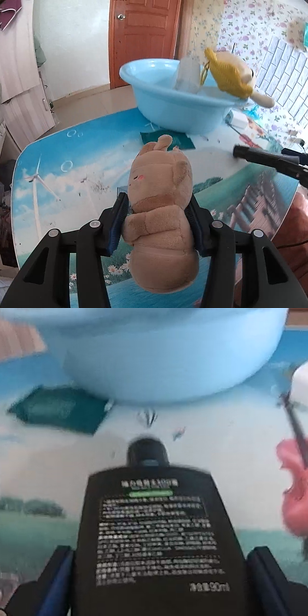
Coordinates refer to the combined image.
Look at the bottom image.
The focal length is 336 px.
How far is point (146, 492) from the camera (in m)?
0.12
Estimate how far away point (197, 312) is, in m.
0.16
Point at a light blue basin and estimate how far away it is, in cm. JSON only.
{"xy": [167, 351], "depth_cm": 18.6}
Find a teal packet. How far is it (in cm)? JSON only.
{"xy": [58, 408], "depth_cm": 24.4}
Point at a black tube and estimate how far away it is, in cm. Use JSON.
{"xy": [155, 531], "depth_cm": 10.2}
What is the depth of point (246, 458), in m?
0.19
